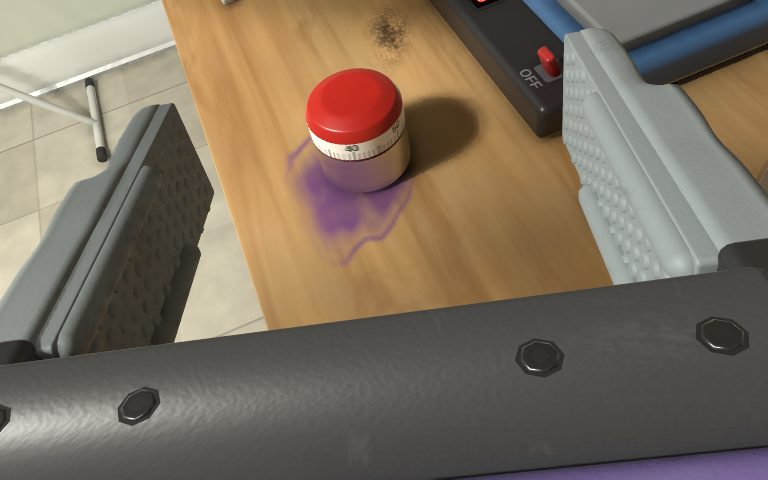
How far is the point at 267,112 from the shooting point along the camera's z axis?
0.466 meters

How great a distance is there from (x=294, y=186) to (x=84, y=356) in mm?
351

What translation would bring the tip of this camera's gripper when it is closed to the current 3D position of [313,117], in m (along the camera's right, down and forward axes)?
(-0.041, -0.045, 0.222)

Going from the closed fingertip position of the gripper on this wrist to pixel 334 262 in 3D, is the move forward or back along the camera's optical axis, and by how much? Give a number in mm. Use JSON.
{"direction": "forward", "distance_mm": 230}

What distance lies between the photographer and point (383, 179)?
39.9 centimetres

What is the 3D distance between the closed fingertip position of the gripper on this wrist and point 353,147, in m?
0.220

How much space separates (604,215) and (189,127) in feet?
5.966

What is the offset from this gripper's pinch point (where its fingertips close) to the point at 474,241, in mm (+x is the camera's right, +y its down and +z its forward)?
(59, 31, 225)

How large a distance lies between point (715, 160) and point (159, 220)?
0.106m

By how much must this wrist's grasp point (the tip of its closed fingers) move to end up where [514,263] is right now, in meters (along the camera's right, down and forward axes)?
(0.081, 0.044, 0.212)

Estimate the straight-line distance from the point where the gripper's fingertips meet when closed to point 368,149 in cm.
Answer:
22.3

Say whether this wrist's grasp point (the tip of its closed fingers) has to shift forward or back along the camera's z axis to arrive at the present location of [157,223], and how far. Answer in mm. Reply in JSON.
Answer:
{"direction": "back", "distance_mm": 22}

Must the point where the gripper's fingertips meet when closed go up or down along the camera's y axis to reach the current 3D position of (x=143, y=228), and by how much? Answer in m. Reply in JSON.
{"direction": "down", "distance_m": 0.028}

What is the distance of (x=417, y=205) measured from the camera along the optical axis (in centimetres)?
39.7

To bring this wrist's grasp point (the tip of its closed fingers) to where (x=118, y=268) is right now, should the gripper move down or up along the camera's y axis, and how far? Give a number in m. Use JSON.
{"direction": "down", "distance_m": 0.035}

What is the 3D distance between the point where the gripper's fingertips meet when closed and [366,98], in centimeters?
22.6

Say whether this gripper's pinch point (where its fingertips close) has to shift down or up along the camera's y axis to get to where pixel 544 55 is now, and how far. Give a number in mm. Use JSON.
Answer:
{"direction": "up", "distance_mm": 89}

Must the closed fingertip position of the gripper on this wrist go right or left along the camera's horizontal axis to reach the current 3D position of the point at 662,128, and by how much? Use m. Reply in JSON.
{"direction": "right", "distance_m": 0.049}

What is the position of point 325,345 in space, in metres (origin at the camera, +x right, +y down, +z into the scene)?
(-0.007, 0.012, 0.068)

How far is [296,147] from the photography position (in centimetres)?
44.2
